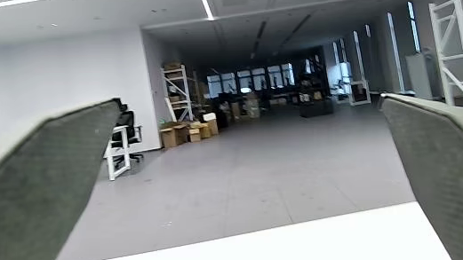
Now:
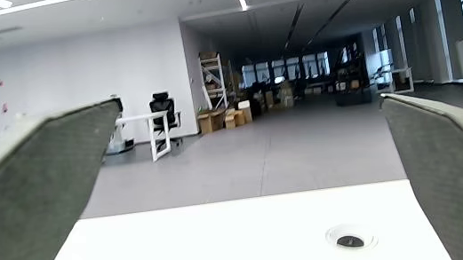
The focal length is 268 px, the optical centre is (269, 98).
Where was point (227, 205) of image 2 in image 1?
[195, 245]
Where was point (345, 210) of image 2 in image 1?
[315, 247]
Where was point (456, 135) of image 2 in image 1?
on the gripper
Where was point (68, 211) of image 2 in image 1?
on the gripper
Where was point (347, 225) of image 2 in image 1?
out of view
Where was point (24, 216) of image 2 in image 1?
on the gripper
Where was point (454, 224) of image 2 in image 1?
on the gripper
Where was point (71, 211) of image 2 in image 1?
on the gripper
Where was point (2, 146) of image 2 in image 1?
on the gripper
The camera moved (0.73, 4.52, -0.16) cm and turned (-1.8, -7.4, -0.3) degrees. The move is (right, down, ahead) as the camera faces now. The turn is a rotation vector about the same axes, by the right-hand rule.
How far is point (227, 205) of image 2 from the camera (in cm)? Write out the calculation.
Match in image 1: (195, 245)
Lens distortion: small
Without the rotation = (195, 245) rotated by (1.8, 7.4, 0.3) degrees = (231, 230)
Shift in y = 230 - 205 = 25 px
Pixels from centre = 230 - 98 = 132 px
Depth = (focal length × move down - pixels from centre × move ahead) / shift = (268 × 4.52 - 132 × (-0.16)) / 25 = (1211.36 - (-21.12)) / 25 = 1232.48 / 25 = 49.3 cm
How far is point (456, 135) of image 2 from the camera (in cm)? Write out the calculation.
Match in image 1: it moves with the camera, so can't triangulate
Estimated depth ≈ 6.0 cm
